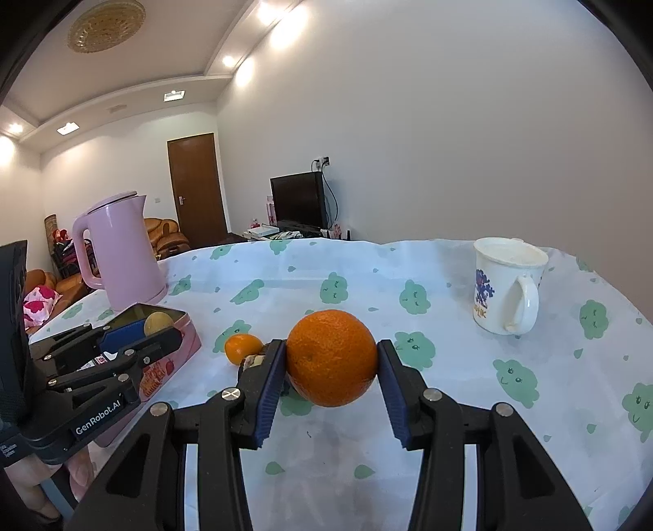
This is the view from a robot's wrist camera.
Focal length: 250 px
<question>Give me the range from the camera to the white printed mug at (506, 295). Use meters. Tell me briefly.</question>
<answer>It's about 0.22 meters away.</answer>
<question>Give me the range from the camera to the small tangerine at (242, 347). Use meters. Tell me briefly.</question>
<answer>It's about 0.24 meters away.</answer>
<question>Give me the range from the camera to the spot at (425, 185). Use meters. Tell me briefly.</question>
<answer>It's about 1.24 meters away.</answer>
